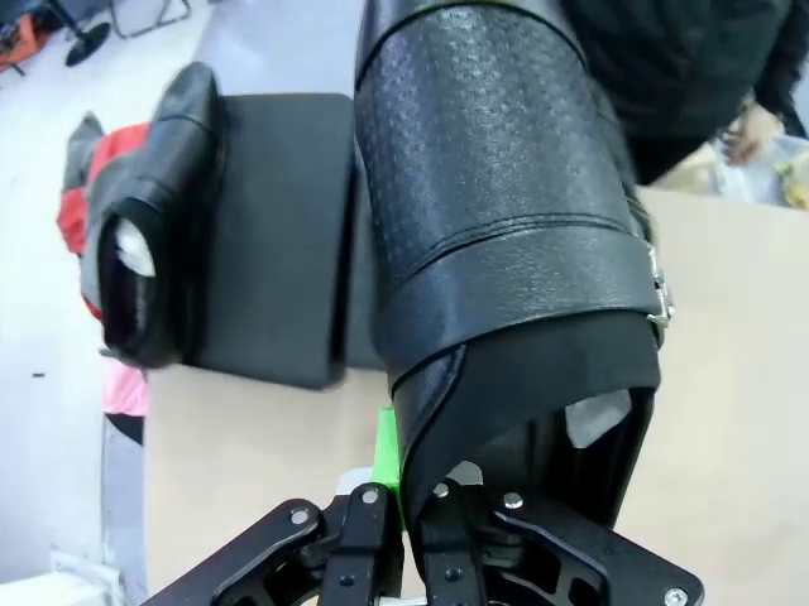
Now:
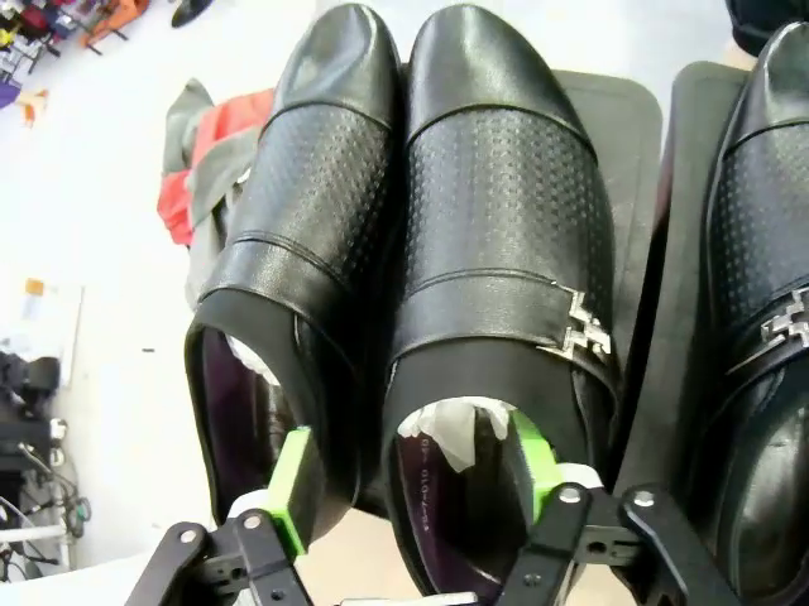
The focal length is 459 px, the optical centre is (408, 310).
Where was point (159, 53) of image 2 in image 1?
[54, 90]
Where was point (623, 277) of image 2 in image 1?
[335, 200]
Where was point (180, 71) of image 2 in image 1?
[76, 104]
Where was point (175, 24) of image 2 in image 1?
[68, 63]
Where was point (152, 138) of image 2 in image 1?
[43, 172]
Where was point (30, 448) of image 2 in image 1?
out of view
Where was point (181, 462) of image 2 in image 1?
[72, 482]
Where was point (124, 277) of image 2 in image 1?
[15, 306]
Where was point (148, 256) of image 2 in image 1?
[37, 286]
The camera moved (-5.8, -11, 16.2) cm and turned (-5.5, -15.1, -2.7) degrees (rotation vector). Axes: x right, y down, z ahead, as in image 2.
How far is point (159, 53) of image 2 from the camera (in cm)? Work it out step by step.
Match in image 1: (54, 90)
Lens distortion: too large to triangulate
Depth ≈ 202.8 cm
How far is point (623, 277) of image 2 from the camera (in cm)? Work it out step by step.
Match in image 1: (335, 200)
Lens distortion: too large to triangulate
Depth ≈ 19.6 cm
